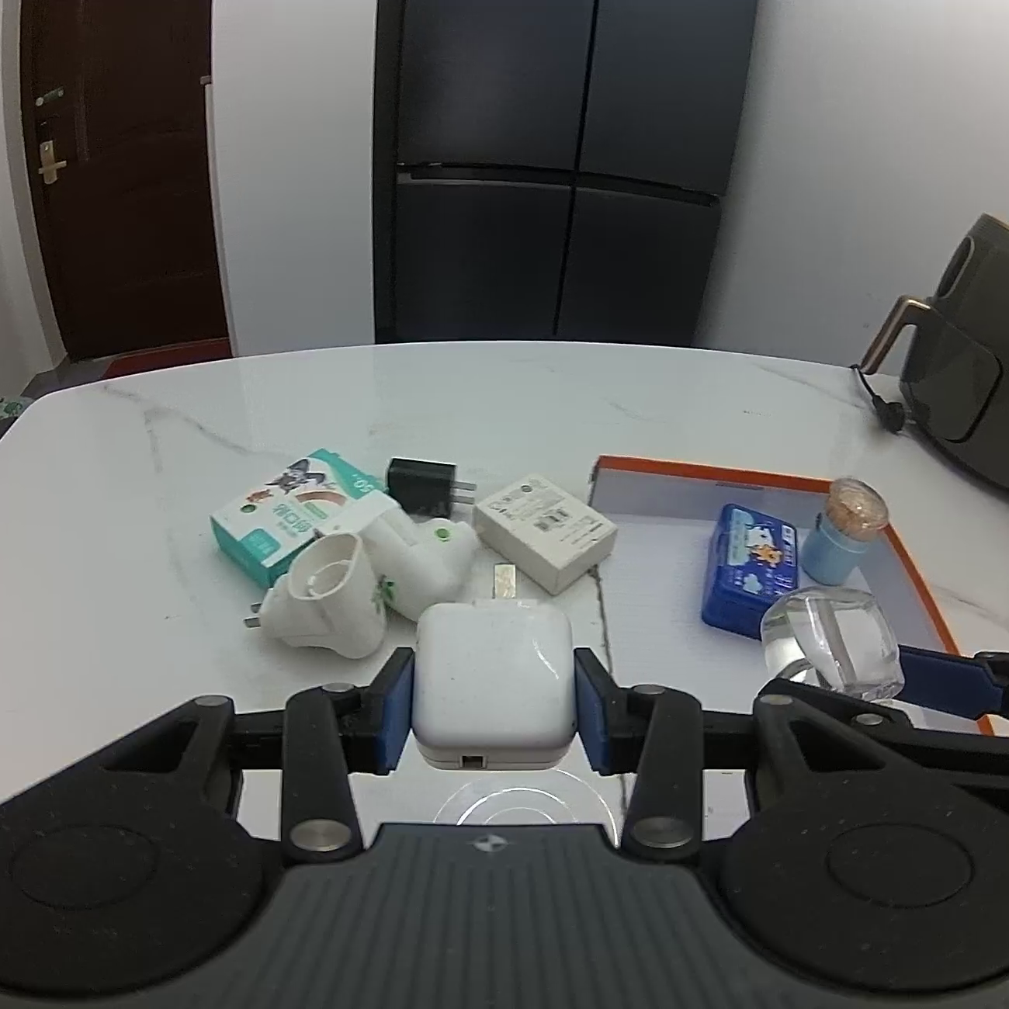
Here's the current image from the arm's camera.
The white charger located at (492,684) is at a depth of 13 centimeters.
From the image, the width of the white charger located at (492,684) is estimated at 4 centimeters.
